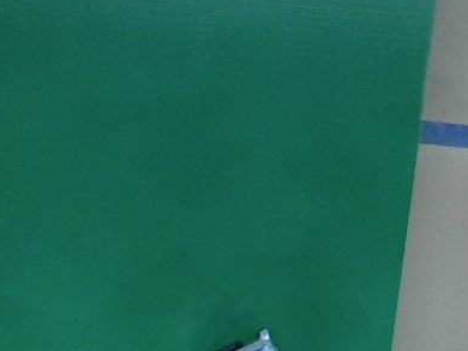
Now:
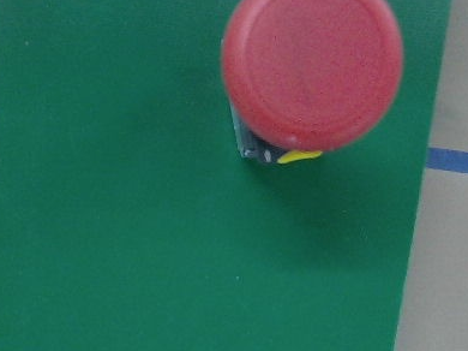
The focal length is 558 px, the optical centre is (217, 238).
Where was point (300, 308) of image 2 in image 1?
[284, 303]
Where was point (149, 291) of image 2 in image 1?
[111, 290]
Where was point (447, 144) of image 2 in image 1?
[444, 117]
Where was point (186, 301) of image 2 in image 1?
[154, 299]
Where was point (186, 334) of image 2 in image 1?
[156, 337]
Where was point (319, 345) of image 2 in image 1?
[308, 344]
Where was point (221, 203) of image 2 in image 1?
[189, 187]
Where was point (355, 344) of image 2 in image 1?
[348, 341]
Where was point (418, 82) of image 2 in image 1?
[409, 40]
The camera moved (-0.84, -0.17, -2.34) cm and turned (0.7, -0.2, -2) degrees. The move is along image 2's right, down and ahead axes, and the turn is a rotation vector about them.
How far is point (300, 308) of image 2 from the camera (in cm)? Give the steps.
In image 1: (284, 303)
Lens distortion: small
Corrected for the turn = (284, 303) rotated by (-0.7, 0.2, 2) degrees = (284, 312)
Shift in x = 284 - 300 = -16 px
Pixels from centre = 284 - 217 = 67 px
Depth = (focal length · move right - pixels from centre · move ahead) / shift = (558 · (-0.84) - 67 · (-2.34)) / (-16) = (-468.72 - (-156.78)) / (-16) = -311.94 / (-16) = 19.5 cm
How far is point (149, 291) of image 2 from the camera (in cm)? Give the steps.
In image 1: (111, 290)
Lens distortion: small
Corrected for the turn = (111, 290) rotated by (-0.7, 0.2, 2) degrees = (111, 293)
Shift in x = 111 - 149 = -38 px
Pixels from centre = 111 - 217 = -106 px
Depth = (focal length · move right - pixels from centre · move ahead) / shift = (558 · (-0.84) - (-106) · (-2.34)) / (-38) = (-468.72 - 248.04) / (-38) = -716.76 / (-38) = 18.9 cm
